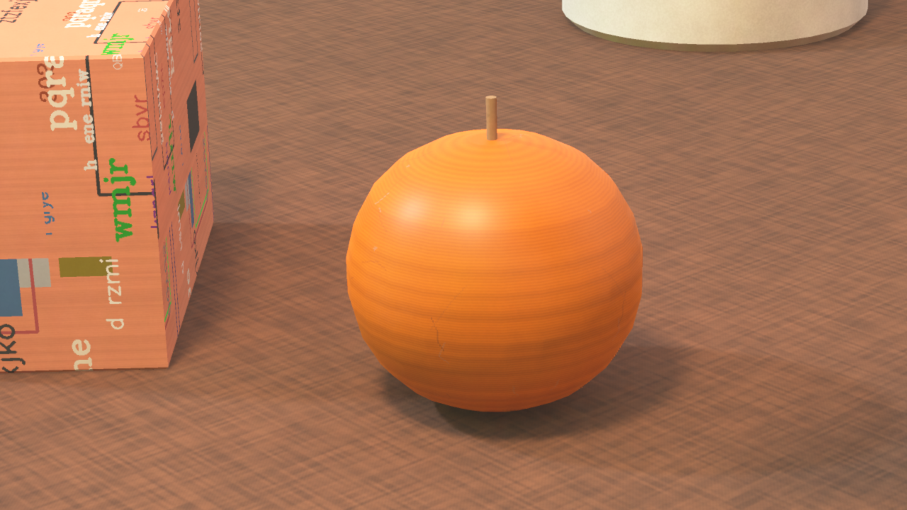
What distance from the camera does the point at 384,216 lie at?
0.49 meters

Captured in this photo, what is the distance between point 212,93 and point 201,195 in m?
0.17

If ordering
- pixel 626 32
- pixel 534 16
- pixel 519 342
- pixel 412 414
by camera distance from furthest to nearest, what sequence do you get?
1. pixel 534 16
2. pixel 626 32
3. pixel 412 414
4. pixel 519 342

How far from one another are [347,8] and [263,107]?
0.15 m

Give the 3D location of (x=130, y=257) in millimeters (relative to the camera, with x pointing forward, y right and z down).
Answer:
(527, -80, 1)

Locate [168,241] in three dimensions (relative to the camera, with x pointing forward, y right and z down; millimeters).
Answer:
(545, -73, -4)

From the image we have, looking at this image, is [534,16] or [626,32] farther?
[534,16]

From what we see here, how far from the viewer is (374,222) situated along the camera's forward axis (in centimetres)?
48.9

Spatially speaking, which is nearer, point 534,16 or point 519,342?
point 519,342

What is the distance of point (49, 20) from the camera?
1.785 ft

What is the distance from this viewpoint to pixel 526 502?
1.520ft

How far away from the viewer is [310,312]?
0.57m

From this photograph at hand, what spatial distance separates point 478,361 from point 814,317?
0.12m

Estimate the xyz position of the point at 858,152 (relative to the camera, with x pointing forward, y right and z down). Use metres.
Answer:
(0.692, 0.132, -0.033)

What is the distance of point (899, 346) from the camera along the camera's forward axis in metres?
0.54

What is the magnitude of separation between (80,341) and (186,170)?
0.07m

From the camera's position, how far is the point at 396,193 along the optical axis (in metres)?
0.49

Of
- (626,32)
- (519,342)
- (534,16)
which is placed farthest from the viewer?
(534,16)

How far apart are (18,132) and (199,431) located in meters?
0.09

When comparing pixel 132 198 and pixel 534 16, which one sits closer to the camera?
pixel 132 198

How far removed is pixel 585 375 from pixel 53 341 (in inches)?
5.45

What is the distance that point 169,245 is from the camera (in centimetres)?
54.6

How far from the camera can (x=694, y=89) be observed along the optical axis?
0.77 meters
